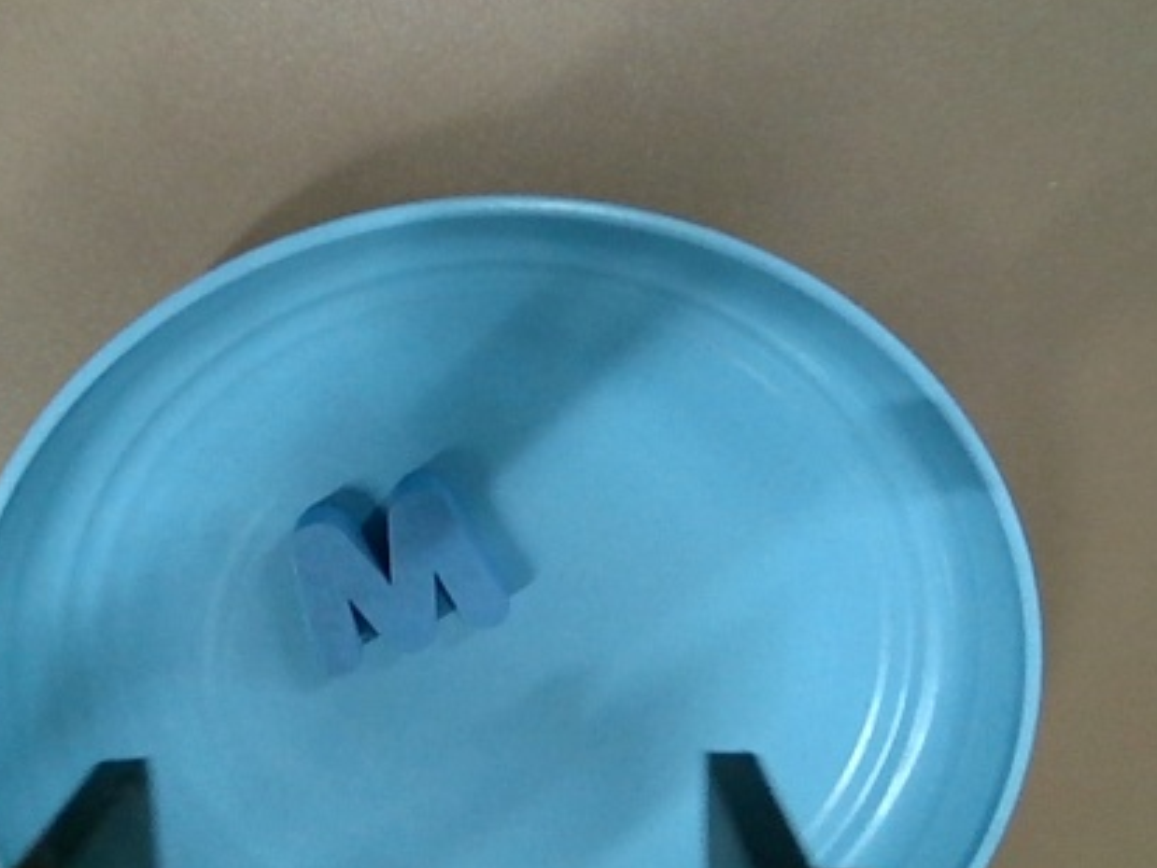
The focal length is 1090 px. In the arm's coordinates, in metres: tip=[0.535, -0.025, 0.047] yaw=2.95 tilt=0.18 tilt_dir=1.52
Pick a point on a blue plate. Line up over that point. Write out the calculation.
Blue plate: pixel (749, 522)
Spot straight below the gripper: (435, 640)
Offset right in the image ≈ 0.061 m
Offset up in the image ≈ 0.018 m
Image right, in the arm's axes = (cos(yaw), sin(yaw)) = (cos(2.95), sin(2.95)) = (-0.982, 0.190)
Image up, in the arm's axes = (-sin(yaw), cos(yaw)) = (-0.190, -0.982)
Move = offset right * image right + offset up * image up = 0.061 * (-0.982, 0.190) + 0.018 * (-0.190, -0.982) = (-0.063, -0.006) m
Goal = tip + move = (0.535, -0.025) + (-0.063, -0.006) = (0.472, -0.031) m
Distance to move = sqrt((-0.063)^2 + (-0.006)^2) = 0.063 m
Already lined up (within 0.02 m)? 0.063 >= 0.02, so no
